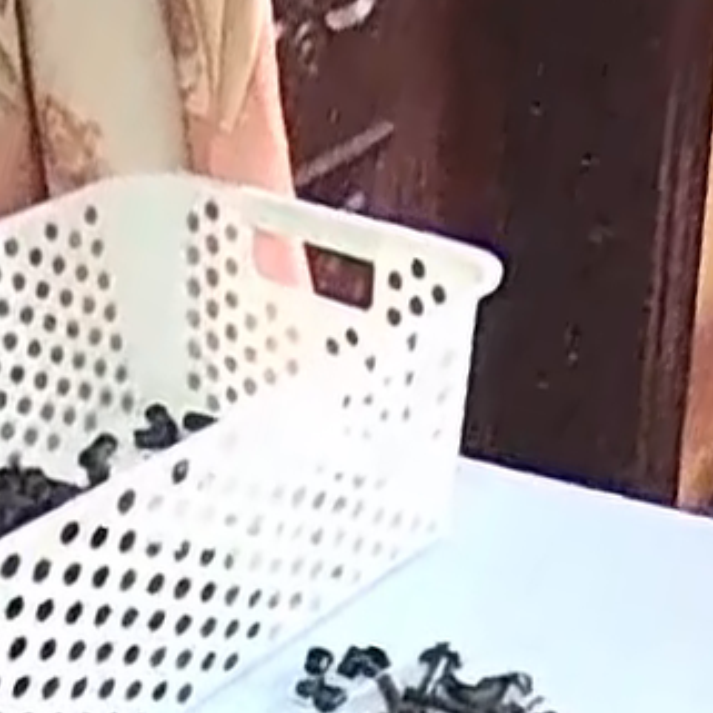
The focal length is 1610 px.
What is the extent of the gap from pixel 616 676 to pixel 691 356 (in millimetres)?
1277

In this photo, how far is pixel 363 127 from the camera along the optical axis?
140.4 cm

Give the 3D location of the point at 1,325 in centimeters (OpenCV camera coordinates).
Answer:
(-14.6, -1.3, 65.8)

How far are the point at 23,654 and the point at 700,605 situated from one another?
0.27m

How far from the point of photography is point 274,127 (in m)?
0.68

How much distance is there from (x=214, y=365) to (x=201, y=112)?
0.11 m

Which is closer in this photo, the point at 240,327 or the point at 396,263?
the point at 396,263

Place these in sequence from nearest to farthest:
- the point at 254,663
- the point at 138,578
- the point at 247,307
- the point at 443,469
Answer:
the point at 138,578 → the point at 254,663 → the point at 443,469 → the point at 247,307

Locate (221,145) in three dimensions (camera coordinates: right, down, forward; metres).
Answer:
(-0.058, -0.090, 0.693)

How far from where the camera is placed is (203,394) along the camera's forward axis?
71.7 cm

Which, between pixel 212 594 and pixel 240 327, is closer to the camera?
pixel 212 594

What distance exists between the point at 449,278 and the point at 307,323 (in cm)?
8.6

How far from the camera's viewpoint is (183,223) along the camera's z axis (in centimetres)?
69.1

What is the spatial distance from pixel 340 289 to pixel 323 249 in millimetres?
18

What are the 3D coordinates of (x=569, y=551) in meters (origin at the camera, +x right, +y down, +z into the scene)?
(0.083, 0.076, 0.627)

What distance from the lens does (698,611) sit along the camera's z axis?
60.4 cm

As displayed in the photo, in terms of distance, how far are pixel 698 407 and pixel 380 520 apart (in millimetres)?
1426

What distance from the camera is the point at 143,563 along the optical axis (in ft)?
1.63

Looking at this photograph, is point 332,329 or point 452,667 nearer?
point 452,667

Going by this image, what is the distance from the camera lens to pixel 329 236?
25.69 inches

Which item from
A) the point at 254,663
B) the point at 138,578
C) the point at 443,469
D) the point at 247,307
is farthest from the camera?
the point at 247,307

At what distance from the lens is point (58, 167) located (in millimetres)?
714

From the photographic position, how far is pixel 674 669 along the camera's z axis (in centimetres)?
59.7
